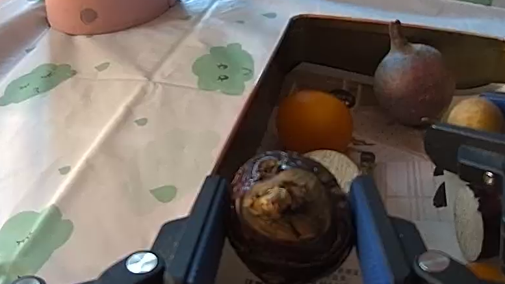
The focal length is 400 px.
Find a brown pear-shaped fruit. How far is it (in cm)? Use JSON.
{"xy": [413, 83], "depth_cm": 20.4}
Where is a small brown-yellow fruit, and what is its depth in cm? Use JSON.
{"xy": [474, 112], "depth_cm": 13.9}
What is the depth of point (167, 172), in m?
0.194
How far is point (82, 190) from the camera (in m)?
0.179
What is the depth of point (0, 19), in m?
0.315
